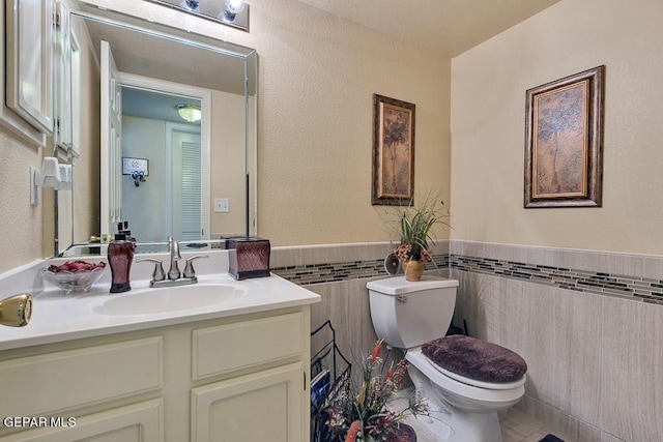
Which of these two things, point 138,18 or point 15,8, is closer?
point 15,8

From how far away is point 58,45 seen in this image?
1.19m

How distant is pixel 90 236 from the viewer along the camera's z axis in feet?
4.16

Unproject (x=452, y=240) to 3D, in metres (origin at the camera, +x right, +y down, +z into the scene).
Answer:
(0.81, 0.13, 2.21)

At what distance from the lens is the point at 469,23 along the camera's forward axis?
5.95ft

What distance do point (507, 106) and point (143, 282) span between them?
6.74 feet

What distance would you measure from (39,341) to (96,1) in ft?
4.15

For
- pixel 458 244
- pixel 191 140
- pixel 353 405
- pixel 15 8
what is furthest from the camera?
pixel 458 244

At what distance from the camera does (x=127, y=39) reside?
4.34 feet

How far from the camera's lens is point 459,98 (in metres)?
2.17

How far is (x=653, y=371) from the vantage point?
52.7 inches

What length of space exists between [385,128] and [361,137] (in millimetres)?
182

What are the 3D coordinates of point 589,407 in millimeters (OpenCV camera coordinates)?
(1196, 863, 1521)

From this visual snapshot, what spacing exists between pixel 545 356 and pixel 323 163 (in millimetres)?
1523

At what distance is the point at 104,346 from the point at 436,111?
2.10 metres

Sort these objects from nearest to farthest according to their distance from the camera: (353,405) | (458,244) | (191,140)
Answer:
1. (353,405)
2. (191,140)
3. (458,244)

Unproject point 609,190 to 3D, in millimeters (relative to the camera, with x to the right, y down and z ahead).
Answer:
(1251, -135, 1479)

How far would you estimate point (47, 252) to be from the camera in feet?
3.75

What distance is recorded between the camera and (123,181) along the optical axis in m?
1.34

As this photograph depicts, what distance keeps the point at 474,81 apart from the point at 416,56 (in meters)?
0.40

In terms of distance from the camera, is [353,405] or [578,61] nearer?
[353,405]

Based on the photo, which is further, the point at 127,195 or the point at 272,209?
the point at 272,209

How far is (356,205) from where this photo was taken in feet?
6.03
